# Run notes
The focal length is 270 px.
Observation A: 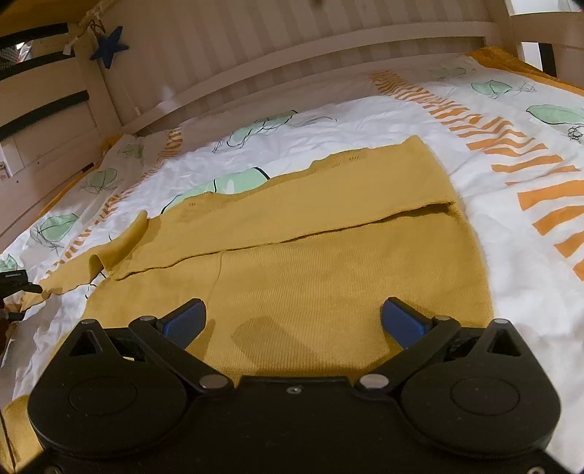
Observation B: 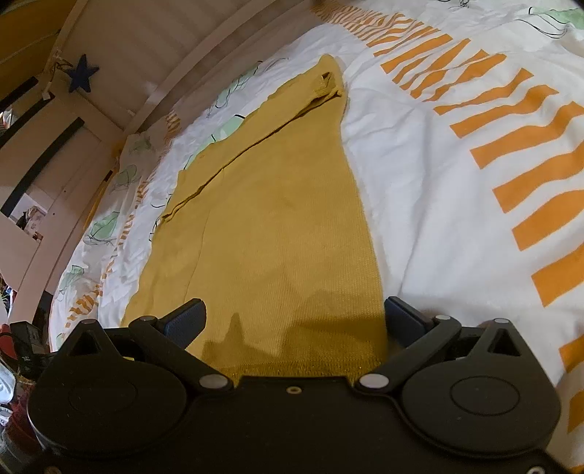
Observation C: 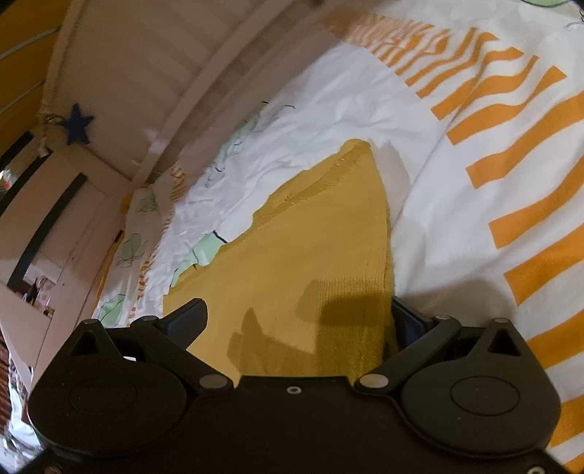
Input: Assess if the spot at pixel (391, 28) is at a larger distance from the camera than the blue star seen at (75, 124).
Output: No.
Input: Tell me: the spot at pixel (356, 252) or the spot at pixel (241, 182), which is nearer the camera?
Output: The spot at pixel (356, 252).
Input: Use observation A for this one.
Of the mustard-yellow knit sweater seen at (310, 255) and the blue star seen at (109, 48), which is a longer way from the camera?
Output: The blue star is farther.
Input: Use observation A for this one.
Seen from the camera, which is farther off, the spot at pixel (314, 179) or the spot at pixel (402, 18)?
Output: The spot at pixel (402, 18) is farther.
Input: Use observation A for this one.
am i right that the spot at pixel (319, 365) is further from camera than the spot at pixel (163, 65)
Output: No.
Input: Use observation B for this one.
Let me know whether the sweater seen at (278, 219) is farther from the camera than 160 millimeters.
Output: Yes.
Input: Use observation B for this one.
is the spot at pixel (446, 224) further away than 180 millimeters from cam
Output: No.
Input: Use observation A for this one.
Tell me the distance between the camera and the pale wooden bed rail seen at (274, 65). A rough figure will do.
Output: The depth is 903 millimeters.
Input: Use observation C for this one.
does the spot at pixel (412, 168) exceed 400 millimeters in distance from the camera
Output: No.
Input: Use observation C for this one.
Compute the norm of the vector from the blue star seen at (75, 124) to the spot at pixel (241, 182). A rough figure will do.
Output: About 1280 millimeters, straight-line.
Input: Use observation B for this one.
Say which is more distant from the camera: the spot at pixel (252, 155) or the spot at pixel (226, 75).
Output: The spot at pixel (226, 75) lies farther out.
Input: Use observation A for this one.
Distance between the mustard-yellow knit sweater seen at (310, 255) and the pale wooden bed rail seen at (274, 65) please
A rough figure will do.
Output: The distance is about 996 millimeters.
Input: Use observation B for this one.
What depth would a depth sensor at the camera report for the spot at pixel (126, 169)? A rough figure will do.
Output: The depth is 976 millimeters.
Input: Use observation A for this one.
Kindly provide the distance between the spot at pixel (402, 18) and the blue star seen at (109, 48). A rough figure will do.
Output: About 1361 millimeters, straight-line.
